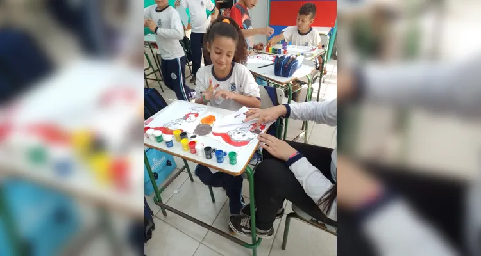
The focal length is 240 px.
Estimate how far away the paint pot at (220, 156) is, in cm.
96.4
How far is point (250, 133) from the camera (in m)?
1.15
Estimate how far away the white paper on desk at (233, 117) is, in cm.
128.0
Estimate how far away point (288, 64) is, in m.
1.97
